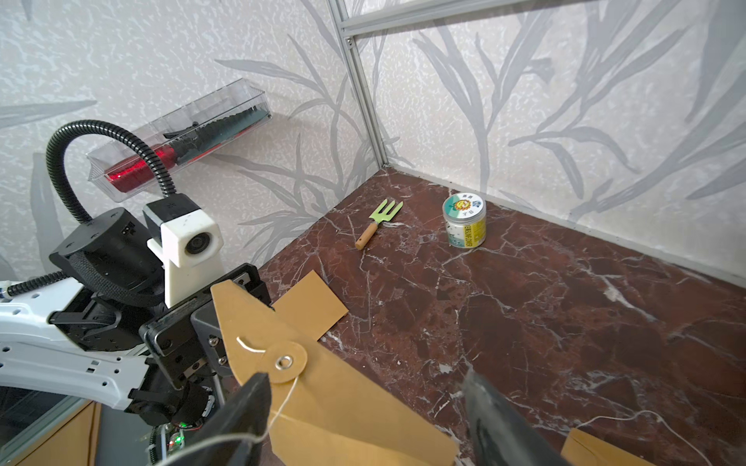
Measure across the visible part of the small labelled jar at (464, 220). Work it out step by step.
Physical size ≈ 7.7 cm
Opposite edges: (445, 220), (485, 220)
Size in pixels = 485 − 445 = 40 px
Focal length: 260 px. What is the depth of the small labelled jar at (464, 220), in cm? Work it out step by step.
Depth = focal length × physical size / size in pixels = 260 × 7.7 / 40 = 50.0 cm
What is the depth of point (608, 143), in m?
0.440
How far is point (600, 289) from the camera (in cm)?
43.9
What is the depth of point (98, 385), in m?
0.382
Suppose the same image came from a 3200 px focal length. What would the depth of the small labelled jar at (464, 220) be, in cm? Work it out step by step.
Depth = focal length × physical size / size in pixels = 3200 × 7.7 / 40 = 616.0 cm
